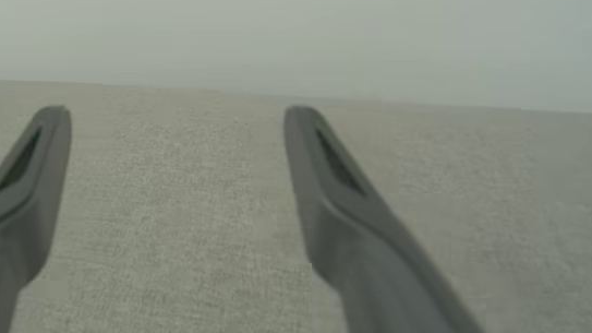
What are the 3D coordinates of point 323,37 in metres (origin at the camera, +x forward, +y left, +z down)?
(0.642, -0.032, -0.153)

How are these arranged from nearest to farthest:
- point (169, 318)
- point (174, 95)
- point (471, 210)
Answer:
point (169, 318), point (471, 210), point (174, 95)

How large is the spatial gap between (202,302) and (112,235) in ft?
0.229

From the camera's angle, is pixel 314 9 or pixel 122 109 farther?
pixel 314 9

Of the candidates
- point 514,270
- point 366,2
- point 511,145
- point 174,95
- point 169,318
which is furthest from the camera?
point 366,2

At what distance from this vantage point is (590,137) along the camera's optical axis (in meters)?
0.447

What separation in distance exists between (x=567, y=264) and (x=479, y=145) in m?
0.119

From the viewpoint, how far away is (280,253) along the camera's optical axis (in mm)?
299

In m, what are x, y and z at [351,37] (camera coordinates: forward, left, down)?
(0.641, -0.064, -0.152)

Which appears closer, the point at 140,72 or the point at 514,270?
the point at 514,270

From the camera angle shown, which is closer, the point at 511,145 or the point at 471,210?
the point at 471,210

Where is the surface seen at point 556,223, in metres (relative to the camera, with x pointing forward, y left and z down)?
(0.345, -0.143, 0.030)

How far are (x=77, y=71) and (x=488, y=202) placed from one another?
0.540 m

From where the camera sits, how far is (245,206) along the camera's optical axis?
0.326 metres

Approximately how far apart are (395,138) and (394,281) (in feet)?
1.139

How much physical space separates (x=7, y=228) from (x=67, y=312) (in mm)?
197

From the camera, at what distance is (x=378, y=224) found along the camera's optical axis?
8.3 cm

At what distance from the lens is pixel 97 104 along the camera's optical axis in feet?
1.437

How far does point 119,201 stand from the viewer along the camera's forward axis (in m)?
0.321

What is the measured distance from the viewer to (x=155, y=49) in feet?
2.174

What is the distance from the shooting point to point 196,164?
14.19 inches

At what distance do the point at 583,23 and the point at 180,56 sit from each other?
17.62 inches

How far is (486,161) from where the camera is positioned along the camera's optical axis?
396 mm
